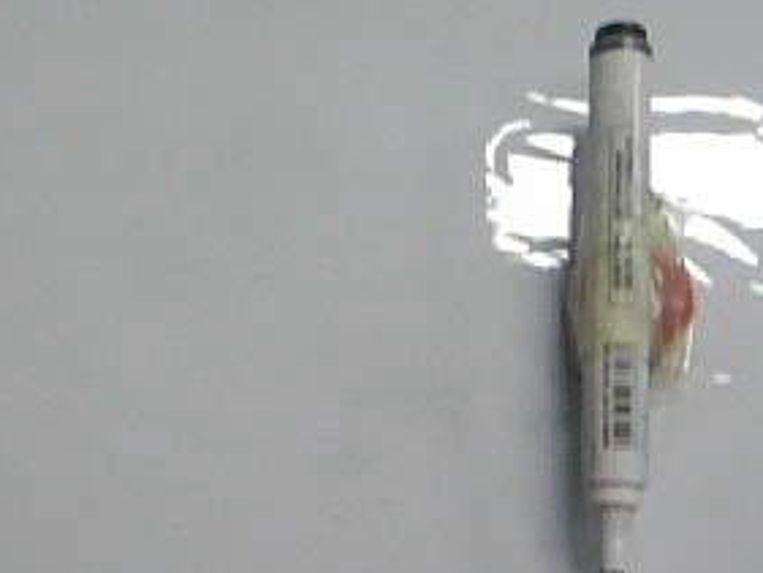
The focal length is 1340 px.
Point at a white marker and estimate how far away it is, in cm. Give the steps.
Position in the image: (615, 199)
Edges: (570, 313), (654, 315)
Size in the image = √((654 - 570)² + (315 - 313)²) = 84 px
True size ≈ 2.0 cm
Distance = focal length × true size / size in the image = 1340 × 2.0 / 84 = 31.9 cm
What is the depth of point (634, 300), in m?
0.308
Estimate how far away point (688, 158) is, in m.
0.349
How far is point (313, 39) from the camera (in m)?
0.365
